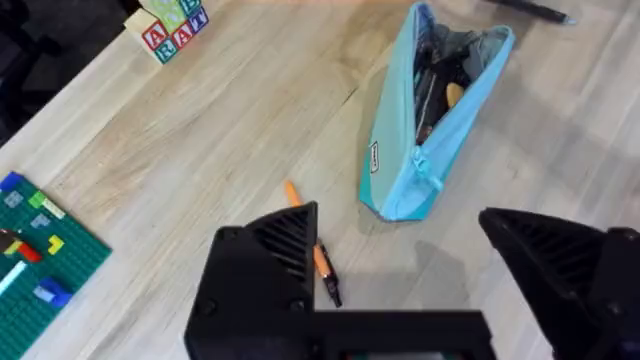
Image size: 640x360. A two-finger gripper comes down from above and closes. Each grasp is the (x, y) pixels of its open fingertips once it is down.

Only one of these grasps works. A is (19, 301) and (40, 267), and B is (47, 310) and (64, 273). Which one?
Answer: B

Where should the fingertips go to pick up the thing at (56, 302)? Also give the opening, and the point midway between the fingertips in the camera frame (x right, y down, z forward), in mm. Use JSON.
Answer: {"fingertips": [[41, 304], [69, 275]], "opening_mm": 37, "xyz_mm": [-279, 112, 389]}

